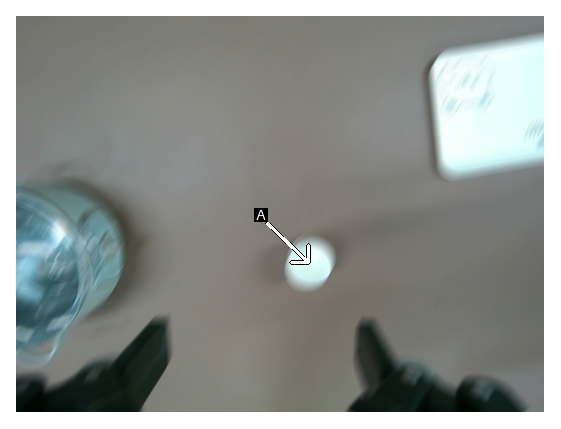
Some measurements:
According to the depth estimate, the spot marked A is 22 in from the camera.
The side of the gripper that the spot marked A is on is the right.
